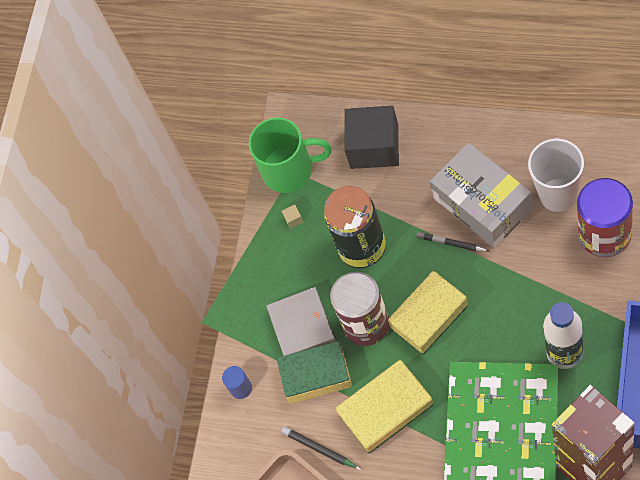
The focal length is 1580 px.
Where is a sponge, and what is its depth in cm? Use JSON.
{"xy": [428, 312], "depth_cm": 218.1}
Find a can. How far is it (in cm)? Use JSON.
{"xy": [360, 308], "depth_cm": 210.6}
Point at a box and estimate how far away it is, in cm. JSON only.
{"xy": [300, 322], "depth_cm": 221.8}
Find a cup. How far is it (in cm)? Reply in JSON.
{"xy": [556, 172], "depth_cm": 224.9}
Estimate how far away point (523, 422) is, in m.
2.116
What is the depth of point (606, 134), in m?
2.284
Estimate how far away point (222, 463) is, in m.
2.182
